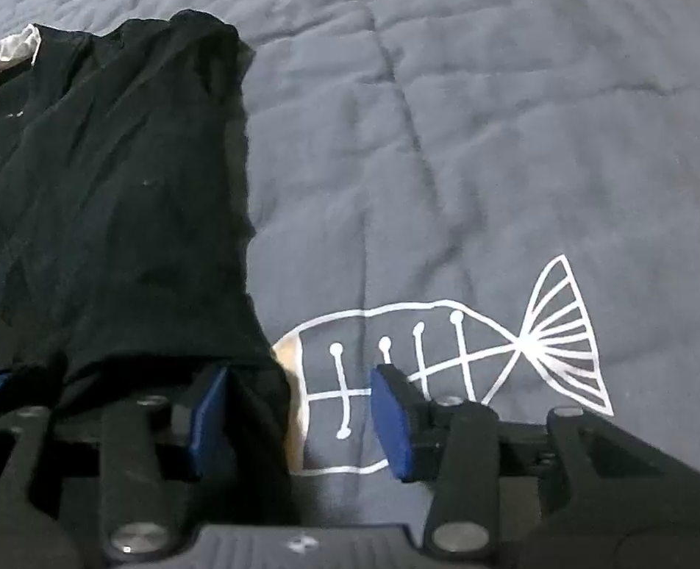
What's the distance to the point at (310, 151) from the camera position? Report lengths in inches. around 8.6 inches
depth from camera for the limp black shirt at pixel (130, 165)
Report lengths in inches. around 7.8 inches
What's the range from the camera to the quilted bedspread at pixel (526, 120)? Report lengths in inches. around 8.1 inches
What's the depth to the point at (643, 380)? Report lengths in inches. around 5.4 inches
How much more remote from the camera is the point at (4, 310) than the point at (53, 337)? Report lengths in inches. around 1.1 inches
